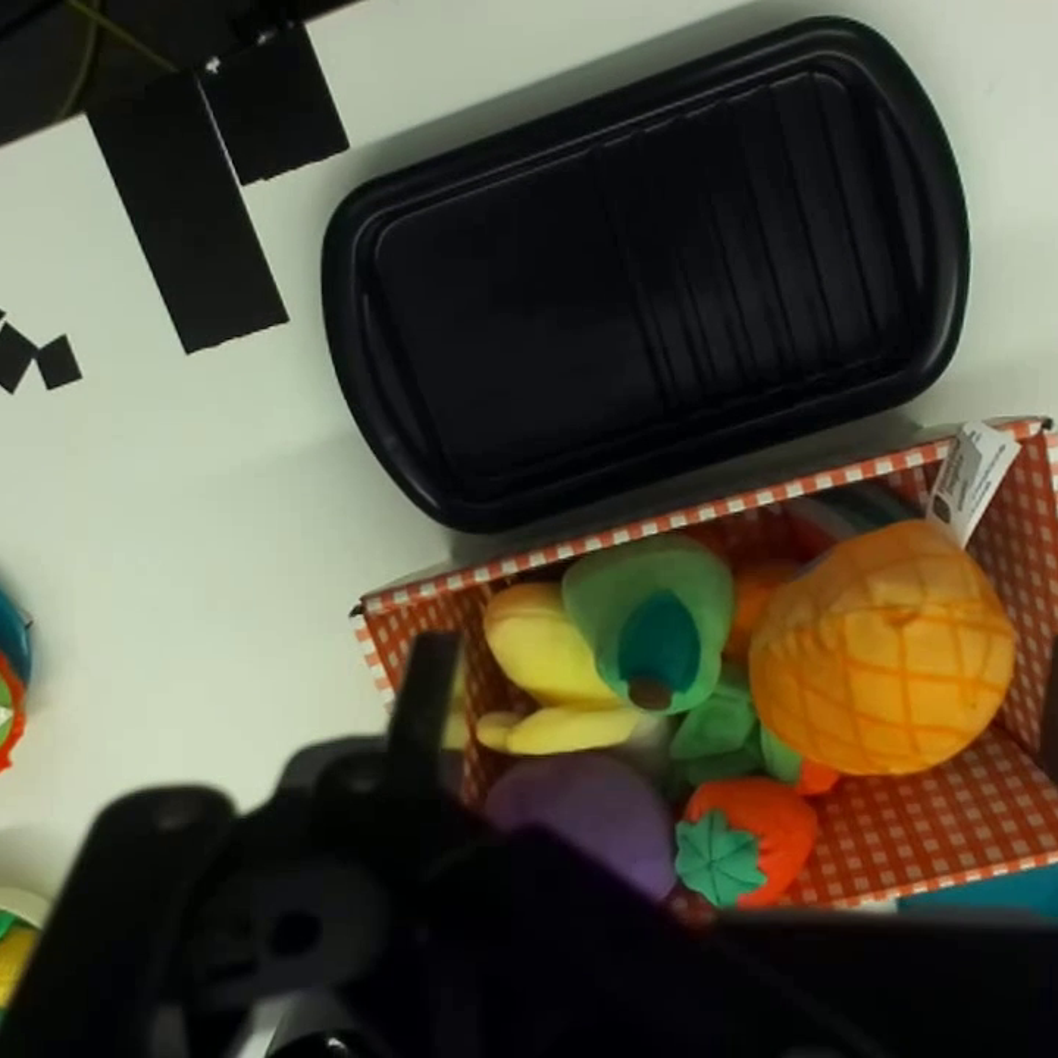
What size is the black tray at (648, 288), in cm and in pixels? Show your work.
Actual size ≈ 25.9 cm
Edges: (347, 398), (955, 174)
Size in the image = √((955 - 347)² + (398 - 174)²) = 648 px
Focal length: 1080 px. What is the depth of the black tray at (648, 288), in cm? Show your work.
Depth = focal length × actual size / size in the image = 1080 × 25.9 / 648 = 43.2 cm
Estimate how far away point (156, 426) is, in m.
0.496
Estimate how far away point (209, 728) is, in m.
0.540
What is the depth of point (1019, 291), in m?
0.457
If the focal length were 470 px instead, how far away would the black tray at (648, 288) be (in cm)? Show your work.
Depth = focal length × actual size / size in the image = 470 × 25.9 / 648 = 18.8 cm
